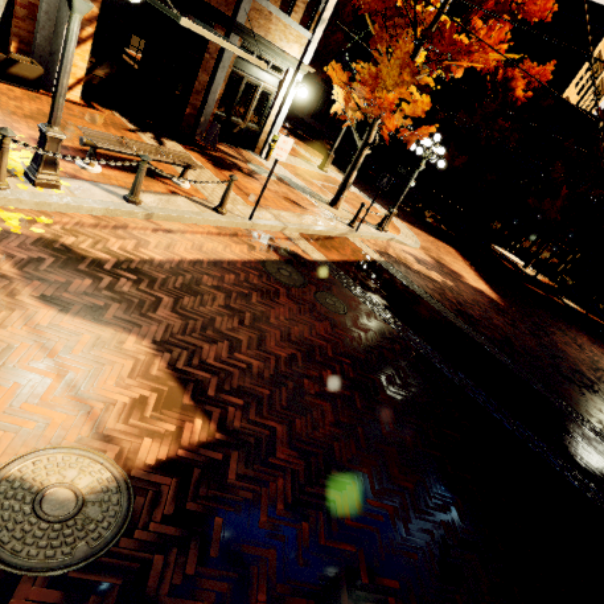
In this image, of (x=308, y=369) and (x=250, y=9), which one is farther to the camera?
(x=250, y=9)

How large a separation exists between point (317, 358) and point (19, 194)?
4.84 m

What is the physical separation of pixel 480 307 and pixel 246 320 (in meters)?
10.1

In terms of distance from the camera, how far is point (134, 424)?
4.13 metres

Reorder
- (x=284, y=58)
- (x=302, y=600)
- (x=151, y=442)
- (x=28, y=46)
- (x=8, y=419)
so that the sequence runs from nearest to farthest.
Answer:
(x=302, y=600), (x=8, y=419), (x=151, y=442), (x=28, y=46), (x=284, y=58)

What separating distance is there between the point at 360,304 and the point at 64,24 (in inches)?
352

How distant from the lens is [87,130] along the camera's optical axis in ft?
26.3

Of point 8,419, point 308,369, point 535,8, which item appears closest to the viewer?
point 8,419

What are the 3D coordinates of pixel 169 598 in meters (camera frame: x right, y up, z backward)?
(-0.95, -2.15, -3.03)

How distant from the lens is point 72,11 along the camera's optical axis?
577cm

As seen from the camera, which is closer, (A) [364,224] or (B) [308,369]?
(B) [308,369]

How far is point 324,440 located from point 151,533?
2.31m

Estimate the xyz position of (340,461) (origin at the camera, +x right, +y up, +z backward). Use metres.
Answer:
(0.47, -1.92, -4.95)

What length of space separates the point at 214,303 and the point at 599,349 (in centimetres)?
1881

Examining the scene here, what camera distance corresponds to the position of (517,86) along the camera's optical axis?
81.3 ft

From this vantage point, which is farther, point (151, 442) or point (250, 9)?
point (250, 9)

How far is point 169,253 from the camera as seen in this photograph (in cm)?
720

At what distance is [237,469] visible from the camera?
421cm

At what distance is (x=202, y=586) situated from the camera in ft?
10.5

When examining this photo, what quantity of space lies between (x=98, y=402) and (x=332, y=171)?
743 inches

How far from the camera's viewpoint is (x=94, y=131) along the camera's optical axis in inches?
319

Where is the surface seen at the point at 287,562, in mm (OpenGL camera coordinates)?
(-121, -2301, -3635)

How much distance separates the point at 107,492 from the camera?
3469 mm
